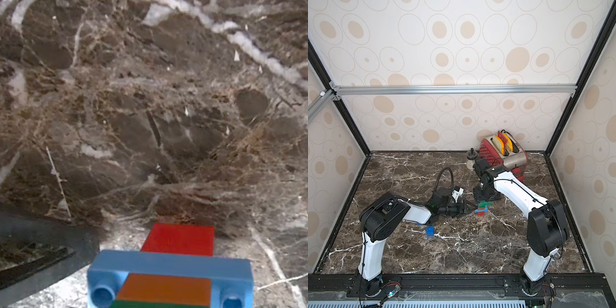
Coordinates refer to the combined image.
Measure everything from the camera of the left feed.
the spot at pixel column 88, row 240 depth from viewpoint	20 centimetres.
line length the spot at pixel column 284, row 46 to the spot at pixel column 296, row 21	1 centimetre.
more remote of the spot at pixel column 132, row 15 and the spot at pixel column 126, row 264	The spot at pixel column 132, row 15.
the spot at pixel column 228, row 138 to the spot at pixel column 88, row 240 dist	9 centimetres.
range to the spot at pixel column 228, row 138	19 centimetres.
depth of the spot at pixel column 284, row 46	18 centimetres.
